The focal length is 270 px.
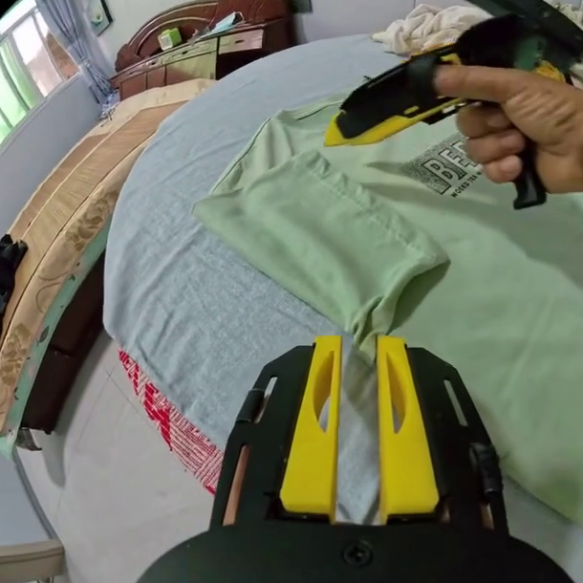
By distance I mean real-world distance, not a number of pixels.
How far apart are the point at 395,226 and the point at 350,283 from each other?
0.248 feet

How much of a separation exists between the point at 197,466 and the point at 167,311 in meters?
0.15

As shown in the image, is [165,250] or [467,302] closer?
[467,302]

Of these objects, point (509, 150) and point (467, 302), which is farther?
point (467, 302)

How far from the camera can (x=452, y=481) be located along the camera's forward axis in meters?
0.05

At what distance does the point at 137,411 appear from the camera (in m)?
0.22

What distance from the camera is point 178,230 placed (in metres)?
0.32

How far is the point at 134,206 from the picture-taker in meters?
0.38

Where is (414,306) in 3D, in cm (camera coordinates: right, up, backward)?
(9.6, -0.9, -19.7)

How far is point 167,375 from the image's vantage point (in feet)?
0.74

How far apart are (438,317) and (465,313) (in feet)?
0.08

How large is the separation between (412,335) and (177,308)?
8.49 inches

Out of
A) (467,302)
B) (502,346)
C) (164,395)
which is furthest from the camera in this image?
(164,395)

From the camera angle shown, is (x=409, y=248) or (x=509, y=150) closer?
(x=509, y=150)

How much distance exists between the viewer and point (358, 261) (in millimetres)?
230

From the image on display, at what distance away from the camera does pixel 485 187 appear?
0.24 meters

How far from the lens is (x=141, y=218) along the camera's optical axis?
35.4 cm

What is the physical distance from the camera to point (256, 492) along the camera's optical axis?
0.06 m

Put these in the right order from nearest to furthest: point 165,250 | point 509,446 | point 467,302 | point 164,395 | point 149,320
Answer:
point 509,446 < point 467,302 < point 164,395 < point 149,320 < point 165,250

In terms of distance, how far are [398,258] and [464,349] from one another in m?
0.10

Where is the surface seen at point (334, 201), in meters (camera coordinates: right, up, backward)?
(0.041, 0.094, -0.274)

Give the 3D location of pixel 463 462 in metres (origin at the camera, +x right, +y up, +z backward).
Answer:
(0.046, -0.046, -0.053)

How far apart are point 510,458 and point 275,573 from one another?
0.620 ft
